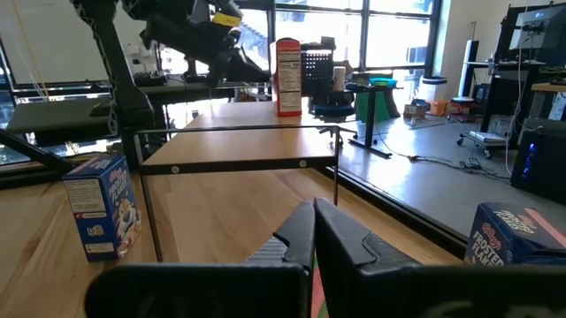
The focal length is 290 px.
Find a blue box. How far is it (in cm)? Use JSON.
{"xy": [99, 188], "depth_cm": 33.4}
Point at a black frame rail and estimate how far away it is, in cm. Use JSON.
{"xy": [209, 167], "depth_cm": 28.8}
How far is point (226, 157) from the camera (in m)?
0.30
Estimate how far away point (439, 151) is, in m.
3.24
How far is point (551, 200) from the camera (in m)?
2.21
